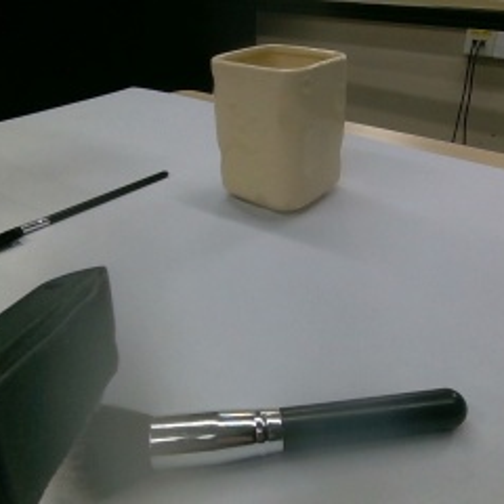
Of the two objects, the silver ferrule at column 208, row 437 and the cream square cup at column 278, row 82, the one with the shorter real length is the silver ferrule.
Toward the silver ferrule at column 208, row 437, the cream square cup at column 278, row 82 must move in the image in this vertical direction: down.
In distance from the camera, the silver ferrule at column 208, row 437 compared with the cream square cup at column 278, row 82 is closer.
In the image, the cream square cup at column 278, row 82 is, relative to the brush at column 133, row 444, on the right.
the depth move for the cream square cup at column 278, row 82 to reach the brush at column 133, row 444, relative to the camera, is closer
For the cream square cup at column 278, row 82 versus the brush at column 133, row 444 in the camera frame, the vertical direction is up.
